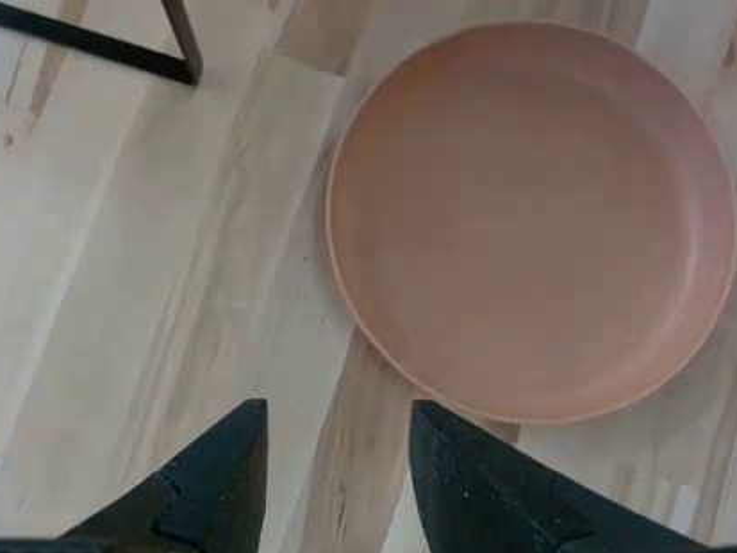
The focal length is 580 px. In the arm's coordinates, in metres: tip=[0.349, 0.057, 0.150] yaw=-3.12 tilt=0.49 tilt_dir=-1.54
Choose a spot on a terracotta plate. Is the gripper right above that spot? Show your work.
Terracotta plate: at (532, 204)
Where the gripper would land: (318, 417)
Offset right in the image ≈ 0.105 m
Offset up in the image ≈ 0.102 m
Image right, in the arm's axes = (cos(yaw), sin(yaw)) = (cos(-3.12), sin(-3.12)) = (-1.000, -0.022)
Image up, in the arm's axes = (-sin(yaw), cos(yaw)) = (0.022, -1.000)
Move = offset right × image right + offset up × image up = 0.105 × (-1.000, -0.022) + 0.102 × (0.022, -1.000) = (-0.103, -0.104) m
Target = tip + move = (0.349, 0.057) + (-0.103, -0.104) = (0.246, -0.047) m
Length of the move = √((-0.103)² + (-0.104)²) = 0.146 m
Lined up (within 0.02 m)? 0.146 ≥ 0.02, so no
